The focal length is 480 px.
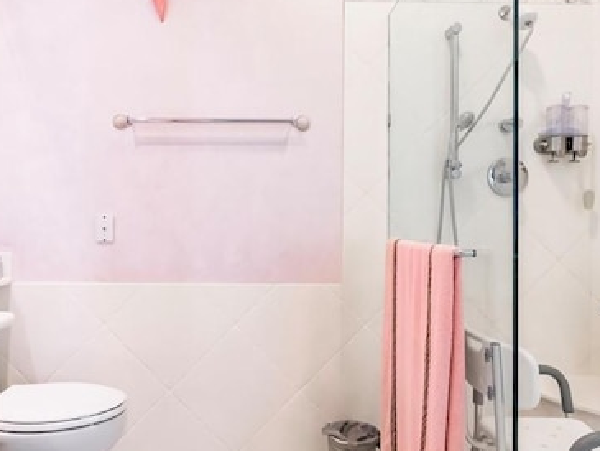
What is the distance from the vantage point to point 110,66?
1827 millimetres

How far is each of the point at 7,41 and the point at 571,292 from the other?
8.07ft

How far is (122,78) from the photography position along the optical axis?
6.01 ft

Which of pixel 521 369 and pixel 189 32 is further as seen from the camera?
pixel 189 32

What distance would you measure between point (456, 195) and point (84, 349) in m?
1.47

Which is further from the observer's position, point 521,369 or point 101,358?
point 101,358

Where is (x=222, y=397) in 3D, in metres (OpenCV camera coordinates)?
(-0.31, 0.67, 1.86)

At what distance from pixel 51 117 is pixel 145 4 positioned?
1.90 feet

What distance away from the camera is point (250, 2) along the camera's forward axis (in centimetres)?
186

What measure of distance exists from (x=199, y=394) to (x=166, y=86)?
1212 mm

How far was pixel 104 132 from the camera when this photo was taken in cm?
183

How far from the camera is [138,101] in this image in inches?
72.4

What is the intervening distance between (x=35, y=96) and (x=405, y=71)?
1.41 meters

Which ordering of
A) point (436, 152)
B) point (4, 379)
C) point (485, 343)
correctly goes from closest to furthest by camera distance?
1. point (485, 343)
2. point (436, 152)
3. point (4, 379)

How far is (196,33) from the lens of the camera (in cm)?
185

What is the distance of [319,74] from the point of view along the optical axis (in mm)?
1898

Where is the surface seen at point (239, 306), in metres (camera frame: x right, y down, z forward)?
(-0.24, 0.32, 1.87)

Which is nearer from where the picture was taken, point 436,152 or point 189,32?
point 436,152

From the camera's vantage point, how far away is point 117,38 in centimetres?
183

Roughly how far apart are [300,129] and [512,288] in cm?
112

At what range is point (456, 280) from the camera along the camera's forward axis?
116cm

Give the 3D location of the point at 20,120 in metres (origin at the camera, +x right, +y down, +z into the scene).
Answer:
(-1.10, -0.41, 1.80)

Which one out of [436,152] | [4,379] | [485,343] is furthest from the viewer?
[4,379]
